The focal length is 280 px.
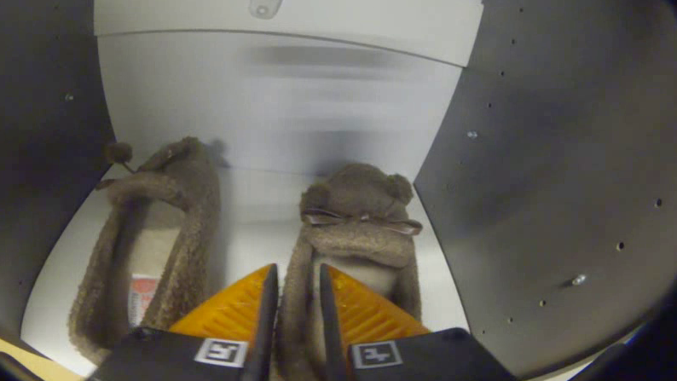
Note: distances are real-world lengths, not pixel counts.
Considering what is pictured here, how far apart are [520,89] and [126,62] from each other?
32.6 cm

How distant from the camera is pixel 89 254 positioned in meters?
0.144

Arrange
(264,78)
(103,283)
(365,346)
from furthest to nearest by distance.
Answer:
1. (264,78)
2. (103,283)
3. (365,346)

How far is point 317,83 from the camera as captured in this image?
0.221m

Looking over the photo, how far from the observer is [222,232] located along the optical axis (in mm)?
205

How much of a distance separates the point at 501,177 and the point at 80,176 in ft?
1.153

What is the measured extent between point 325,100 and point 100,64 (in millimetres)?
226

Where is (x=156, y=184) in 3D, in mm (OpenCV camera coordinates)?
(-104, -1, 137)

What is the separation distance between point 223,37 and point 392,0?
0.142 meters

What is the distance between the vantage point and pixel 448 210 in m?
0.244

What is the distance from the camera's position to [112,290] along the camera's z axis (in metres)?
0.110

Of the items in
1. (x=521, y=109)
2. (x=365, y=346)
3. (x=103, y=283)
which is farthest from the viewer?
(x=521, y=109)

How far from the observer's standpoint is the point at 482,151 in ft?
0.661

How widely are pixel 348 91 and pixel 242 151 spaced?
124 mm

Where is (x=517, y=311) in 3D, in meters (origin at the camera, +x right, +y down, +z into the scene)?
(0.118, 0.094, 0.138)

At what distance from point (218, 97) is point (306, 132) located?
91 millimetres

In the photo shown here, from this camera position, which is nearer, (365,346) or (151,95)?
(365,346)

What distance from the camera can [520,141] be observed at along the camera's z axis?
159 mm

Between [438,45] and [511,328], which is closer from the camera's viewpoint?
[511,328]

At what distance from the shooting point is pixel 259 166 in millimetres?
281

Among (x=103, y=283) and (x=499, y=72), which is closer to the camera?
(x=103, y=283)

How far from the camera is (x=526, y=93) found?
148mm

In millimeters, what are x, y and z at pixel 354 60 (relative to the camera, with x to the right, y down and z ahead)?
(15, -122, 208)
